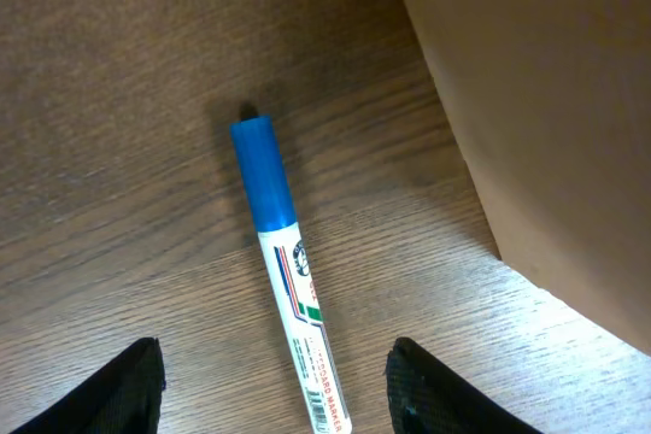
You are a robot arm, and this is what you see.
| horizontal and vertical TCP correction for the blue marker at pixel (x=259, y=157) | 0.6 cm left and 3.3 cm up |
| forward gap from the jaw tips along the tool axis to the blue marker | 5.5 cm |
